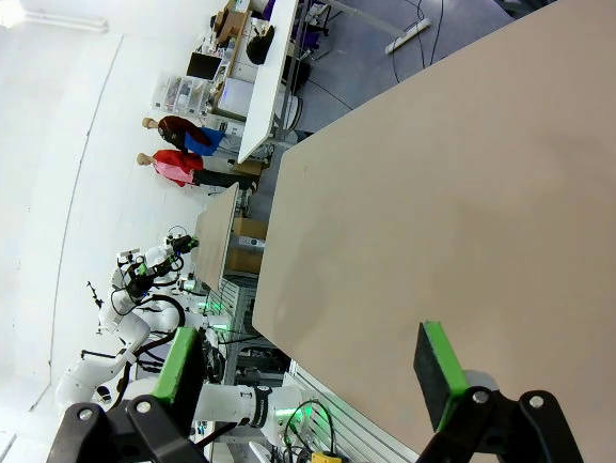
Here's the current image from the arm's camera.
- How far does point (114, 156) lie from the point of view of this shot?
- About 4.54 metres
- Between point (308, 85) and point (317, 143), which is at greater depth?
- Point (308, 85)
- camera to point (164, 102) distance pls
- About 4.57 metres
